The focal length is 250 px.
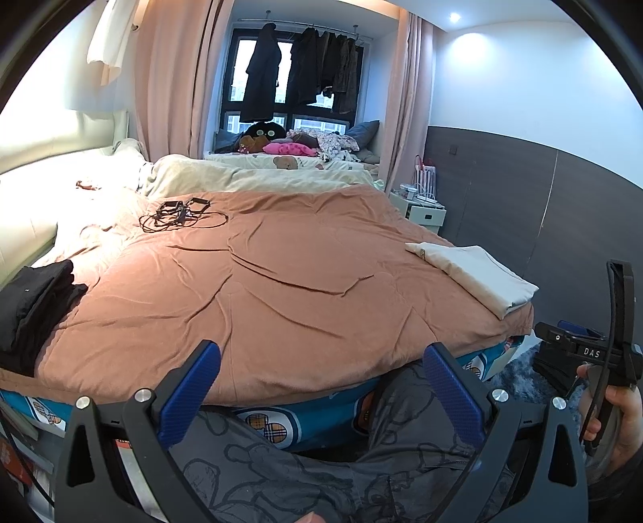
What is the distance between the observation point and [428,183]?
1920 mm

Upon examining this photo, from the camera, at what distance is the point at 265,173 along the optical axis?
1312 millimetres

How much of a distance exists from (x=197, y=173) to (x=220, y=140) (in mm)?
1182

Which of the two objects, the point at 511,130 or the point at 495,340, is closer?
the point at 495,340

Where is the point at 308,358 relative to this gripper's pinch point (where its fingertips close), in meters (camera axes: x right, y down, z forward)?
(-0.019, 0.103, 0.253)

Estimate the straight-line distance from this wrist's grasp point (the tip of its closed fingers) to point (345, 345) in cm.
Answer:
30.6

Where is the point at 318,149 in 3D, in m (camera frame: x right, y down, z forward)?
(-0.021, -1.029, 1.905)

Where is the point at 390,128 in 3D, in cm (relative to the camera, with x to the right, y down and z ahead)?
(59.1, -120.9, 178.0)

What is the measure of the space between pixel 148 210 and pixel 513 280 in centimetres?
142.1

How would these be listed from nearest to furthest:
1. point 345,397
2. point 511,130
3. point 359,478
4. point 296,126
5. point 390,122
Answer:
point 359,478, point 345,397, point 511,130, point 390,122, point 296,126

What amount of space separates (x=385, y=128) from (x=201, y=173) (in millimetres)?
1547

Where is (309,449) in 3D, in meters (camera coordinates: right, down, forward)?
(-0.027, 0.432, 0.497)

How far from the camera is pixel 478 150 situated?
151.3 centimetres

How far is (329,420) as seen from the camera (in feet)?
1.547

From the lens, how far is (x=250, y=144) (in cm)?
190.4

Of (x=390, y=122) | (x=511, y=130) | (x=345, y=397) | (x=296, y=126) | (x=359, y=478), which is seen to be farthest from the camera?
(x=296, y=126)

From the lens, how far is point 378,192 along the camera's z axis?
1246mm

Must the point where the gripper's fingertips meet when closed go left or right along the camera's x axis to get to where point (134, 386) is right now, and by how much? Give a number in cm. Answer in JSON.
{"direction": "left", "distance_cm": 27.0}

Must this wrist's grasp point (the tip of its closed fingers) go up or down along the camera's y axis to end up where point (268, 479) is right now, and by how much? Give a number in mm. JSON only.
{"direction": "down", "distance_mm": 234}

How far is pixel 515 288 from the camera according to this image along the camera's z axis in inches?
23.69

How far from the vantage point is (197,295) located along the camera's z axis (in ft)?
1.598

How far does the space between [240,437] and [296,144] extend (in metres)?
2.048

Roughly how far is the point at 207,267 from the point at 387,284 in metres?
0.463

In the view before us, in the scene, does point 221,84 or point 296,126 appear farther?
point 296,126

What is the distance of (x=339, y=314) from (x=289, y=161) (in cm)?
162.7

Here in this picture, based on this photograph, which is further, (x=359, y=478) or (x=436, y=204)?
(x=436, y=204)

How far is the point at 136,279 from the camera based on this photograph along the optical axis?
0.498 meters
